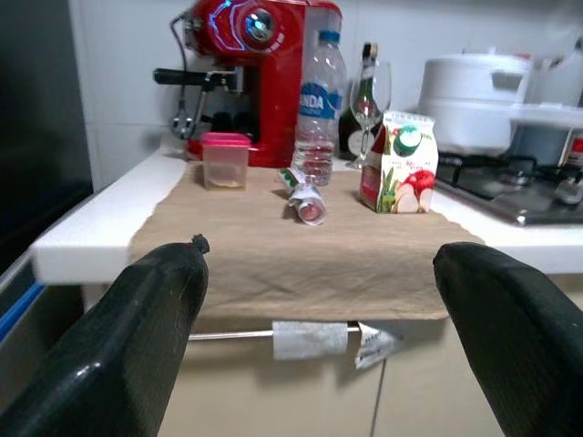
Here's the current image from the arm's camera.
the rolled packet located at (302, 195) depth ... 37.0 cm.
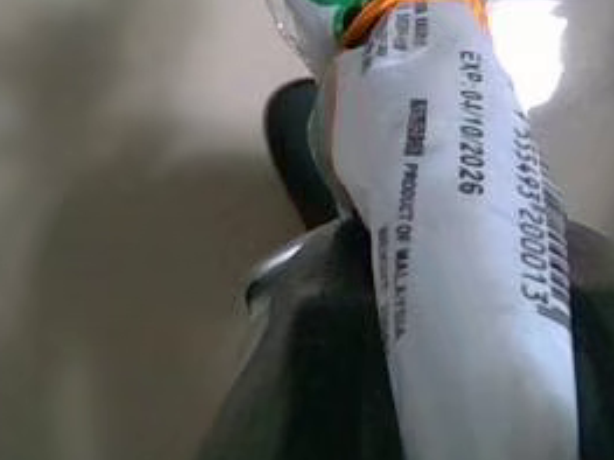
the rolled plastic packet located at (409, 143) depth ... 7.8 cm.
